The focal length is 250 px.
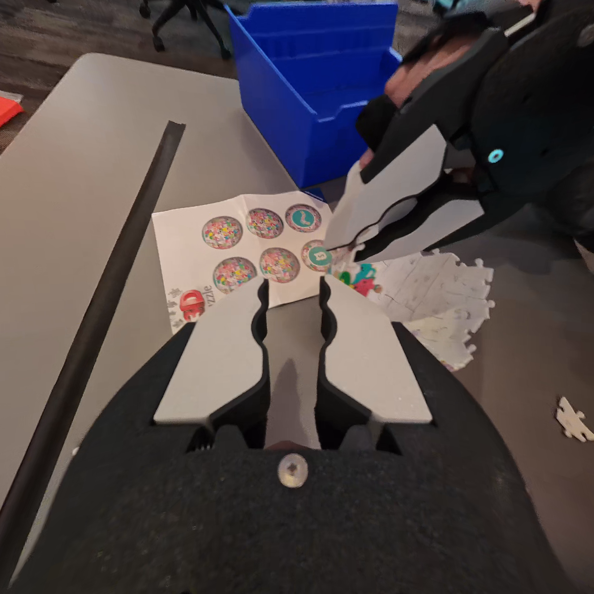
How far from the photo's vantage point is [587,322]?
0.308 m

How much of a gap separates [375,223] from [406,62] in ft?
0.361

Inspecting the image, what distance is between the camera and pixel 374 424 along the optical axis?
6.2cm

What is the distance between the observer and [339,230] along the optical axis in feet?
0.546

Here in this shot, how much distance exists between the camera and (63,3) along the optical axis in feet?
5.270

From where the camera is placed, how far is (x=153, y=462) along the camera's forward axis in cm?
5.4

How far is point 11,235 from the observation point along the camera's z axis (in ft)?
0.811

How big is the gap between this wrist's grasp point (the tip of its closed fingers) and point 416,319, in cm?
16.5

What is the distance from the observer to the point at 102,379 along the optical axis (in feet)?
0.680

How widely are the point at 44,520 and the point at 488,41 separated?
1.175ft

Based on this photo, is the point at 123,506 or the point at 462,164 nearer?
the point at 123,506

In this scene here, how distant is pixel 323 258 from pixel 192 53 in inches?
81.63

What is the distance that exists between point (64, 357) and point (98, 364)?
28 millimetres

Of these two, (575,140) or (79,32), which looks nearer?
(575,140)

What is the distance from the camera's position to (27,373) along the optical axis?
0.202 meters

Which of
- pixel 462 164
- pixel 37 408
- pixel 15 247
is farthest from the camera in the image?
pixel 15 247

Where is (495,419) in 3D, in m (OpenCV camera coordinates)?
(0.193, 0.118, 0.242)

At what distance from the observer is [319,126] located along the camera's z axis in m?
0.249

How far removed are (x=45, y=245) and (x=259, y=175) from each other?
244 millimetres

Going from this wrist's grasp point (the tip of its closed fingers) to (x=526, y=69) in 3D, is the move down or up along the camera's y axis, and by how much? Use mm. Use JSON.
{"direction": "up", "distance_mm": 82}

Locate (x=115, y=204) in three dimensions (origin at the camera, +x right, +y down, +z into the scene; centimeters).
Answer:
(-20.4, -10.3, 28.0)

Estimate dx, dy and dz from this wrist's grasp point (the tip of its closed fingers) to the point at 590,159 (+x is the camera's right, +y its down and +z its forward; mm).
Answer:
(309, -135, 118)

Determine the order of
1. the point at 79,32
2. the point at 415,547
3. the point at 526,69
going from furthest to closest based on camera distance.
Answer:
the point at 79,32
the point at 526,69
the point at 415,547

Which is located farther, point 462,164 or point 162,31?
point 162,31

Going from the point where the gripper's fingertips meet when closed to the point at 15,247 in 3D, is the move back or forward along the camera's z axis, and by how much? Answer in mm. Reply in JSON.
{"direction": "forward", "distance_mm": 100}

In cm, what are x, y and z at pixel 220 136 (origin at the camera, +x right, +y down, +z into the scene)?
(-10.7, -22.6, 35.1)

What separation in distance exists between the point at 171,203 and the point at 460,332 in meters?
0.328
